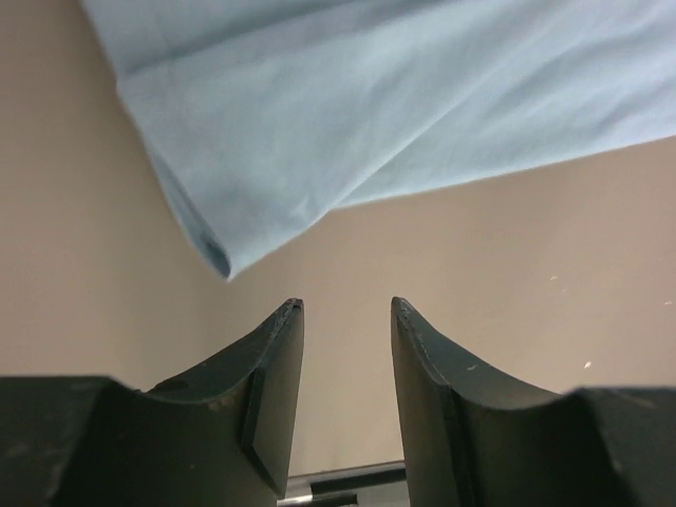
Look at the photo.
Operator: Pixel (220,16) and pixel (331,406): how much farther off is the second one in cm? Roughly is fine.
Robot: 17 cm.
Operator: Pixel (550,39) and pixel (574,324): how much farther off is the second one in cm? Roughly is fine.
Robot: 15 cm.
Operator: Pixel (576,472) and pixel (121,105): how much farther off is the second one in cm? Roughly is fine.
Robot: 15 cm.
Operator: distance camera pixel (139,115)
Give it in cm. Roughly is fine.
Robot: 18 cm.
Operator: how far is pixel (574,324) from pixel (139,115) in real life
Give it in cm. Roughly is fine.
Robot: 36 cm.
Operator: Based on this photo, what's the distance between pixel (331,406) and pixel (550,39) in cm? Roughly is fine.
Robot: 29 cm.
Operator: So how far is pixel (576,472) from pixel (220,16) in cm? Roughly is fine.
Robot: 19 cm.
